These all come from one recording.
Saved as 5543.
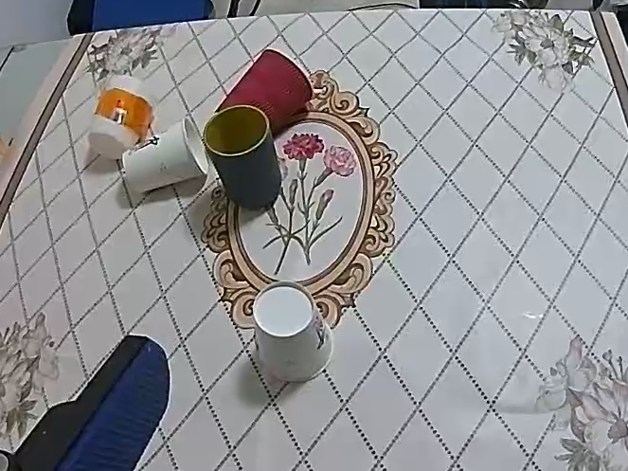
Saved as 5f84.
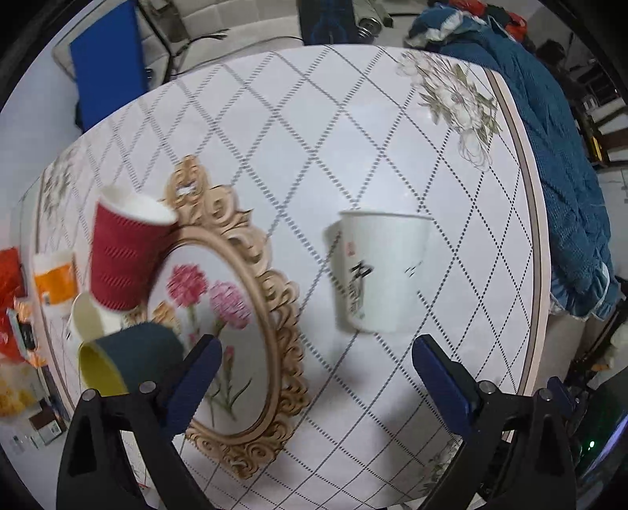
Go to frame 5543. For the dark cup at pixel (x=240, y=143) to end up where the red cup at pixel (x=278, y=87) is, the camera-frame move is 1.1 inches to the right, 2.8 inches up and 2.5 inches forward.
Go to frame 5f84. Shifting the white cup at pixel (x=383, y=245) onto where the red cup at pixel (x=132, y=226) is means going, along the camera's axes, 7.5 inches to the left, 0.7 inches up and 0.3 inches back.
